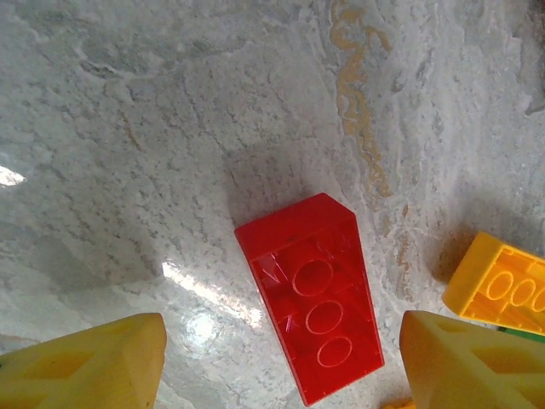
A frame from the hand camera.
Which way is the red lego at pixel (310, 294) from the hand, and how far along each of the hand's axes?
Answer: right by 0.8 cm, up by 0.6 cm, forward by 0.8 cm
